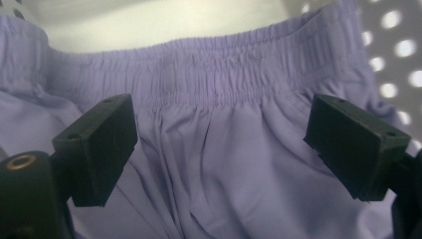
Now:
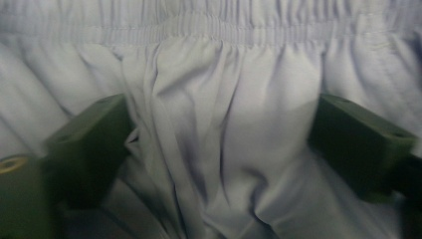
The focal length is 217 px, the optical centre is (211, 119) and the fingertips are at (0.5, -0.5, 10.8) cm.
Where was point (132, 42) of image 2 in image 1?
[143, 106]
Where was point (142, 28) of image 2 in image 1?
[150, 98]
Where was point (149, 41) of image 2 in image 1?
[155, 105]
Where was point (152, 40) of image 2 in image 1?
[157, 105]
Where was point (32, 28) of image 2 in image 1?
[87, 100]
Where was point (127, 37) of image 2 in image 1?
[140, 103]
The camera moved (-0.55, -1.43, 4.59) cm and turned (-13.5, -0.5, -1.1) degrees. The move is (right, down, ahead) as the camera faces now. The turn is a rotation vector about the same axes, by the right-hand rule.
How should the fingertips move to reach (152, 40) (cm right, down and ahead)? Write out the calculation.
Match in image 1: (157, 105)
Lens distortion: too large to triangulate
Depth ≈ 9.7 cm
Right of the camera = (x - centre x) * depth / focal length = (152 - 211) * 9.7 / 217 = -2.6 cm
Down from the camera = (y - centre y) * depth / focal length = (40 - 119) * 9.7 / 217 = -3.5 cm
From the fingertips = (right, down, depth) - fingertips = (-2.6, -3.5, 9.7) - (0.5, -0.5, 10.8) = (-3.1, -3.0, -1.1) cm
Between the fingers? no
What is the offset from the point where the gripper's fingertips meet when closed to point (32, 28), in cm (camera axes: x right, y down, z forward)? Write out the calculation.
Match in image 1: (87, 100)
Lens distortion: small
With the camera's turn undone = (87, 100) rotated by (13.5, 0.5, 1.1) degrees = (84, 44)
Disparity in x = 84 - 32 = 52 px
Pixels from centre = 84 - 211 = -127 px
Depth = (focal length * move right - pixels from centre * move ahead) / disparity = (217 * (-0.55) - (-127) * 4.59) / 52 = (-119.35 - (-582.93)) / 52 = 463.58 / 52 = 8.9 cm
Right of the camera = (x - centre x) * depth / focal length = (32 - 211) * 8.9 / 217 = -7.3 cm
Down from the camera = (y - centre y) * depth / focal length = (28 - 119) * 8.9 / 217 = -3.7 cm
From the fingertips = (right, down, depth) - fingertips = (-7.3, -3.7, 8.9) - (0.5, -0.5, 10.8) = (-7.8, -3.2, -1.9) cm
Between the fingers? no
